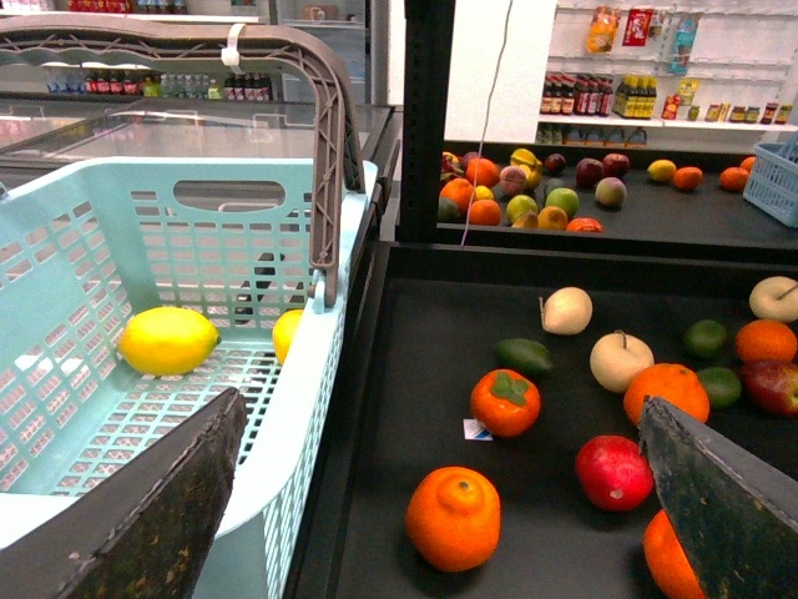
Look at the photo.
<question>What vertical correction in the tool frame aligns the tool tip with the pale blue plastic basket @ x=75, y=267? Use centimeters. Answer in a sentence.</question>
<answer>For the arm to point straight at the pale blue plastic basket @ x=75, y=267, its up/down shift in the gripper's frame is 11.7 cm down.</answer>
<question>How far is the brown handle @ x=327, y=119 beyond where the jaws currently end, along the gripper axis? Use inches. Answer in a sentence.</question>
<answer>Ignoring sideways offset, the brown handle @ x=327, y=119 is ahead of the fingertips along the approach axis by 6.8 in.</answer>
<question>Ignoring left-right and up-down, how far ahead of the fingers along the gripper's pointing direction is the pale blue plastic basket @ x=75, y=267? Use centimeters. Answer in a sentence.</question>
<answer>Along where the gripper points, the separation between its tips and the pale blue plastic basket @ x=75, y=267 is 31.2 cm.</answer>
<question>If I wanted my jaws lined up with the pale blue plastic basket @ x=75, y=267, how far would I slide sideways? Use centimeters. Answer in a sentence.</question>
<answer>Taken left-right from the claw, the pale blue plastic basket @ x=75, y=267 is located 29.0 cm to the left.</answer>
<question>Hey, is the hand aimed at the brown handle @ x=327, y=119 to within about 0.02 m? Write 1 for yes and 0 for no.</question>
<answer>0</answer>
